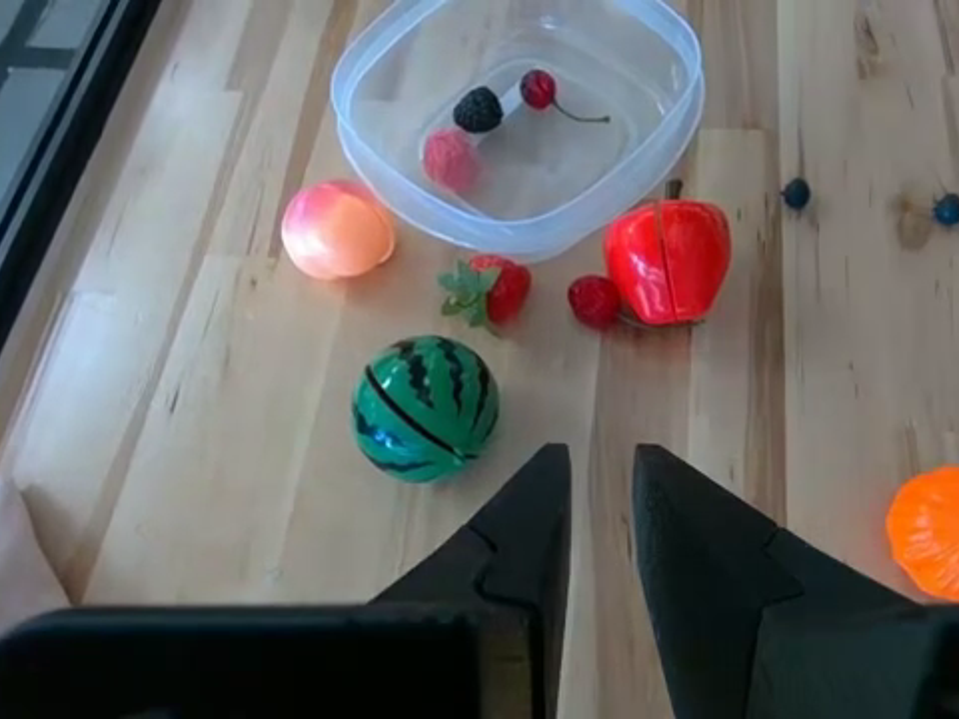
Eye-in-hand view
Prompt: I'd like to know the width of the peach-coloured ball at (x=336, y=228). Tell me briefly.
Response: Measured across, the peach-coloured ball at (x=336, y=228) comes to 5.5 centimeters.

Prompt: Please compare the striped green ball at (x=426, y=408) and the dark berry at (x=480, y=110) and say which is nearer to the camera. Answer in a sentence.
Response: Of the striped green ball at (x=426, y=408) and the dark berry at (x=480, y=110), the one in front from the camera's view is the striped green ball.

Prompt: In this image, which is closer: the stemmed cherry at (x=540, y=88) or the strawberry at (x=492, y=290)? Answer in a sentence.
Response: Between the stemmed cherry at (x=540, y=88) and the strawberry at (x=492, y=290), the one closer to the camera is the strawberry.

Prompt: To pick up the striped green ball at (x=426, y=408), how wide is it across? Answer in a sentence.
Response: The breadth of the striped green ball at (x=426, y=408) is about 5.9 centimeters.

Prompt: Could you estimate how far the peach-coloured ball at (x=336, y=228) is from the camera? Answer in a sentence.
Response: In this image, the depth of the peach-coloured ball at (x=336, y=228) is roughly 30.9 centimeters.

